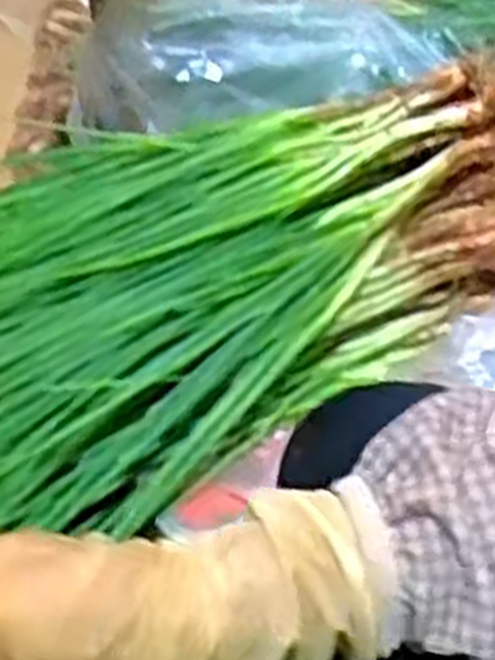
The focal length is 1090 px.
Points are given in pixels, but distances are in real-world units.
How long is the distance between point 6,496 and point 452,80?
1.398ft

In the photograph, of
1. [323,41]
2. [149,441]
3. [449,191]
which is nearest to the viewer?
[149,441]

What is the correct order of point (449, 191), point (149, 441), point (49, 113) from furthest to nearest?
point (49, 113) > point (449, 191) > point (149, 441)

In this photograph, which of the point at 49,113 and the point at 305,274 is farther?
the point at 49,113

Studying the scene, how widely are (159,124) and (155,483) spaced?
0.336m

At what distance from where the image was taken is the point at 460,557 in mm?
352

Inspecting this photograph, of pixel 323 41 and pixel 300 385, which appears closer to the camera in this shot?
pixel 300 385

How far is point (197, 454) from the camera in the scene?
712 mm

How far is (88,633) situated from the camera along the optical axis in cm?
34.1

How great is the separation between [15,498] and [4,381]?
79 millimetres

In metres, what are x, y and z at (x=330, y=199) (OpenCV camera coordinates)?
(0.057, -0.090, 0.752)

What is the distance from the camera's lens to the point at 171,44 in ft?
2.758

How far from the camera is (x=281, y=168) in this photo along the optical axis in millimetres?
762

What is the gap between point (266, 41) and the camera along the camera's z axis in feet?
2.827

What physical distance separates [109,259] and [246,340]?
0.112 meters

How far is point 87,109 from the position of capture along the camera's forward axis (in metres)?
0.897

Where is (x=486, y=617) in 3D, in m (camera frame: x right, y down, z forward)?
(0.075, 0.090, 0.351)

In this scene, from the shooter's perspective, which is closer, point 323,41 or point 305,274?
point 305,274

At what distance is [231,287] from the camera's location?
70.2 cm

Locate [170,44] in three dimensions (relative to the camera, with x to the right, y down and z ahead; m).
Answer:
(-0.061, -0.225, 0.841)

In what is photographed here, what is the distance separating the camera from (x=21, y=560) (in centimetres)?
35.5

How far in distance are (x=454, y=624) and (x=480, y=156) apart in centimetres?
47.4

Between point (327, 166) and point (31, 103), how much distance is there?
0.529 meters
